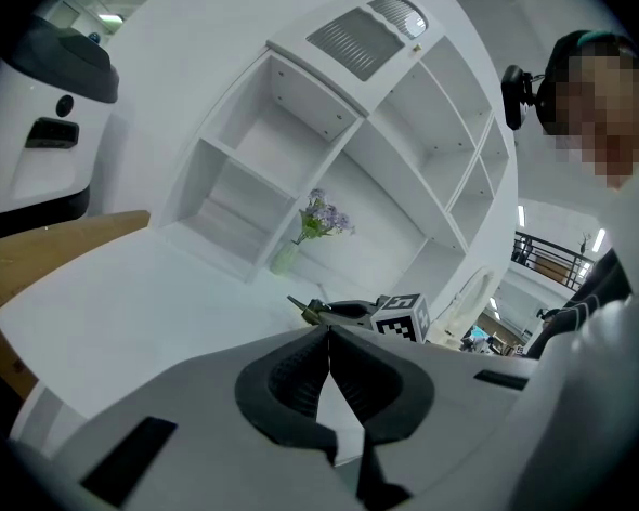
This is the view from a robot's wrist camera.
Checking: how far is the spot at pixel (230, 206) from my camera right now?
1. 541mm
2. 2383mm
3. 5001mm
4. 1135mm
1
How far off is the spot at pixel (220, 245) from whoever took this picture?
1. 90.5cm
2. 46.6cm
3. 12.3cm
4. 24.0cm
2
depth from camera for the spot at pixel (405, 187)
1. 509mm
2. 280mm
1
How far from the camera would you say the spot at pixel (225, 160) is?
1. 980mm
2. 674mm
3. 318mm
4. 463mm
4
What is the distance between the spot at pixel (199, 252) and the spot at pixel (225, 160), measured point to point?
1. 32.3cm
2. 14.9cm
1
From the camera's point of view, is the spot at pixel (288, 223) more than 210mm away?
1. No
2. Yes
2
